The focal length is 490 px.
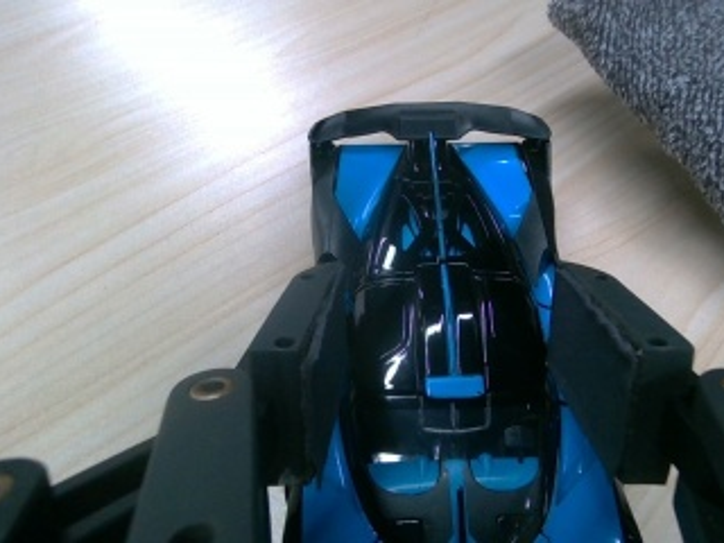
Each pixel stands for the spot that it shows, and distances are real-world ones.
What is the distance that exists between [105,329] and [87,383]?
1.6 cm

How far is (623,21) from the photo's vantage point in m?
0.147

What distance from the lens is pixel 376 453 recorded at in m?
0.084

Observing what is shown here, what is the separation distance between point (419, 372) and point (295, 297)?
25mm

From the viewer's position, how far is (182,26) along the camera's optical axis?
9.31 inches

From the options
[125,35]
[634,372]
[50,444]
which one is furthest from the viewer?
[125,35]

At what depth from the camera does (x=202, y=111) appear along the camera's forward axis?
0.199m

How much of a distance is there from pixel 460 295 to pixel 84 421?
102mm

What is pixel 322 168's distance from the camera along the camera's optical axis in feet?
0.417

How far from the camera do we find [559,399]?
0.283ft

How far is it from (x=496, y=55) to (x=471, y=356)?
175 mm

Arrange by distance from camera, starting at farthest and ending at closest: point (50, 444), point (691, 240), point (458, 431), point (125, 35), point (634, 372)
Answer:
1. point (125, 35)
2. point (691, 240)
3. point (50, 444)
4. point (458, 431)
5. point (634, 372)

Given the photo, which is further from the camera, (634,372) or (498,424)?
(498,424)

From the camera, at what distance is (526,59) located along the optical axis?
0.213m

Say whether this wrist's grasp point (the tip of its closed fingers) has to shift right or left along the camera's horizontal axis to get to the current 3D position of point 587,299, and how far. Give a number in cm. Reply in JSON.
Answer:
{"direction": "right", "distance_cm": 1.7}

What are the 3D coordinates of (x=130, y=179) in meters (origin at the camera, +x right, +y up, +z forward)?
(-0.080, 0.032, 0.178)

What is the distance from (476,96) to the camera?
19.9cm

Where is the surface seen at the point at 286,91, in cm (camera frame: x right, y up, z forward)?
(-3.1, 7.4, 20.5)

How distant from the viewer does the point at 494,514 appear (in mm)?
79

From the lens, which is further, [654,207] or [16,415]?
[654,207]

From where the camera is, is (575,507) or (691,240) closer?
(575,507)

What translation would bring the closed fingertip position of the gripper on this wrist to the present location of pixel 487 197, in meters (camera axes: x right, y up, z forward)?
(0.010, 0.025, 0.002)

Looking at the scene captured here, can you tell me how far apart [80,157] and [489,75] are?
0.164 metres

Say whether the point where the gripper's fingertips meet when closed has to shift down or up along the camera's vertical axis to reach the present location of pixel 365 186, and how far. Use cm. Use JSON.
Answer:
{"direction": "up", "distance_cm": 2.8}

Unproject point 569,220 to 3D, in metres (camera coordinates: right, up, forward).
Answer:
(0.069, 0.017, 0.159)

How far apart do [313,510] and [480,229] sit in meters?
0.062

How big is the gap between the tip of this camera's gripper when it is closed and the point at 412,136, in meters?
0.046
